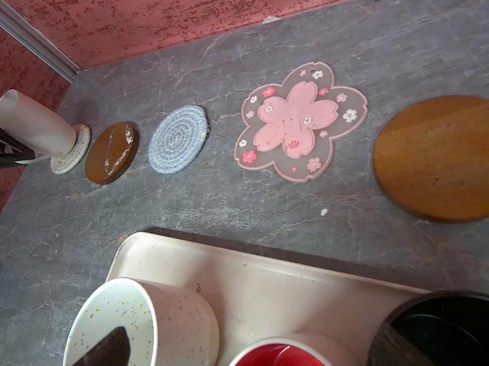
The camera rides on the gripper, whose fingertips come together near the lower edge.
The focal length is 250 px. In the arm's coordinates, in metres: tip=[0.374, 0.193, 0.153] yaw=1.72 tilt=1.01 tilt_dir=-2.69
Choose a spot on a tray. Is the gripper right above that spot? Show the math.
Tray: pixel (243, 278)
Spot straight below the gripper: (289, 343)
Error right in the picture: about -0.067 m
Error up in the picture: about 0.053 m
Picture right, in the arm's axes = (cos(yaw), sin(yaw)) = (cos(1.72), sin(1.72)) = (-0.149, 0.989)
Picture up, in the arm's axes = (-sin(yaw), cos(yaw)) = (-0.989, -0.149)
Move = error right * picture right + error up * picture up = -0.067 * (-0.149, 0.989) + 0.053 * (-0.989, -0.149) = (-0.042, -0.074) m
New position = tip + move = (0.374, 0.193) + (-0.042, -0.074) = (0.332, 0.119) m
Distance to move = sqrt((-0.042)^2 + (-0.074)^2) = 0.085 m
Lined up (within 0.02 m)? 0.085 >= 0.02, so no
